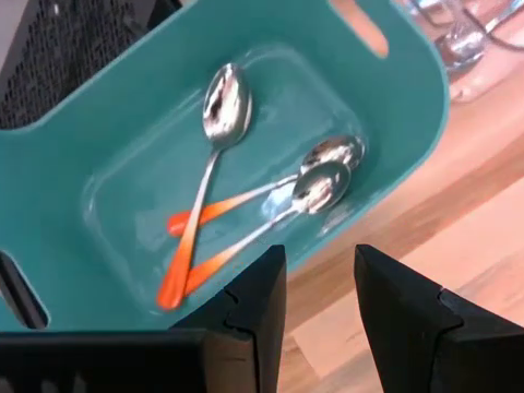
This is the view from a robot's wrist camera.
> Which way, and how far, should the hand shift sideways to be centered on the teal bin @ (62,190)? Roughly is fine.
left by 19 centimeters
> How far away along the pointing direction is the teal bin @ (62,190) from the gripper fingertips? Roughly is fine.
around 16 centimeters
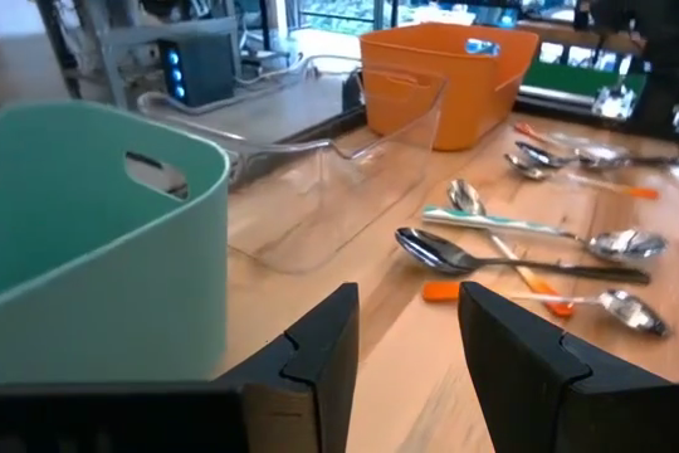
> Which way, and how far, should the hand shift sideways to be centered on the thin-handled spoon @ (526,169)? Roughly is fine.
right by 16 centimeters
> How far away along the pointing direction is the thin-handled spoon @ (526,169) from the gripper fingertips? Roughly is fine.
around 35 centimeters
